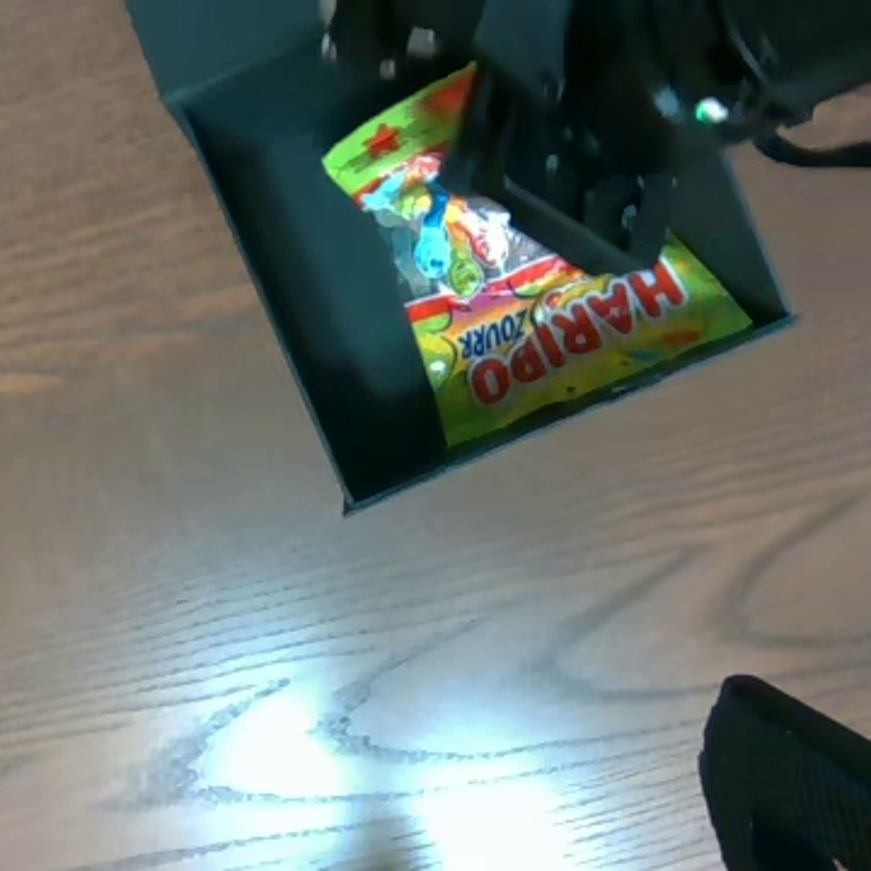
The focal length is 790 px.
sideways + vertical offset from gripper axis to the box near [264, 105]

Move the gripper 3.2 cm to the left and 5.1 cm up.

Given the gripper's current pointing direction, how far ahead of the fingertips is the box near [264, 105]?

About 30.1 cm along the axis.

